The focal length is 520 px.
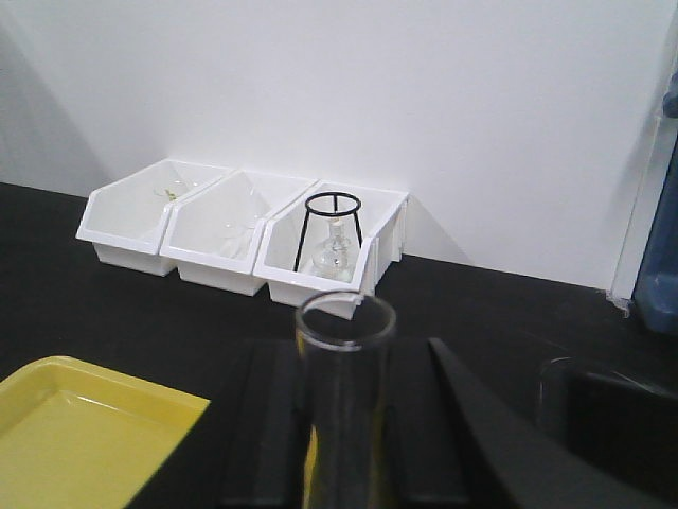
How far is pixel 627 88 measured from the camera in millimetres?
665

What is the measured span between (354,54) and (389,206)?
0.771 feet

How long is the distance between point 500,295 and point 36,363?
23.80 inches

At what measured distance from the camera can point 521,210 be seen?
0.78 metres

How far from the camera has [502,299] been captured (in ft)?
2.49

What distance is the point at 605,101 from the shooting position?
0.68 m

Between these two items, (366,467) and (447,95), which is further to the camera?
(447,95)

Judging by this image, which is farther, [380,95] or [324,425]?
[380,95]

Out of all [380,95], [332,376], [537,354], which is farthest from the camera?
[380,95]

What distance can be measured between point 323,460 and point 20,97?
3.970ft

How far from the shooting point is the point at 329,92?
2.674 feet

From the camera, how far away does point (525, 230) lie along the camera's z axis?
790mm

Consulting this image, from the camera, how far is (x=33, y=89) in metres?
1.05

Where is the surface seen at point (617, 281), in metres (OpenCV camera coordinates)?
(0.400, 0.064, 0.759)

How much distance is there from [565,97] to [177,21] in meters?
0.61

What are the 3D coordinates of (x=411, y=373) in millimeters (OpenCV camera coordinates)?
(14, 26, 99)

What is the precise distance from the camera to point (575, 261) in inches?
30.71
